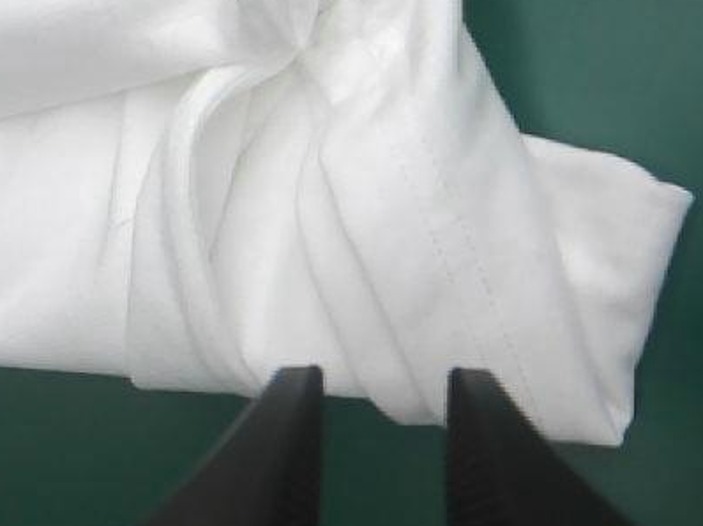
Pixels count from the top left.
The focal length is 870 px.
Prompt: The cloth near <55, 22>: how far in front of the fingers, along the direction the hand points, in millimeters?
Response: 100

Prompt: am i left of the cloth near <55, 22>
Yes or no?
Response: no

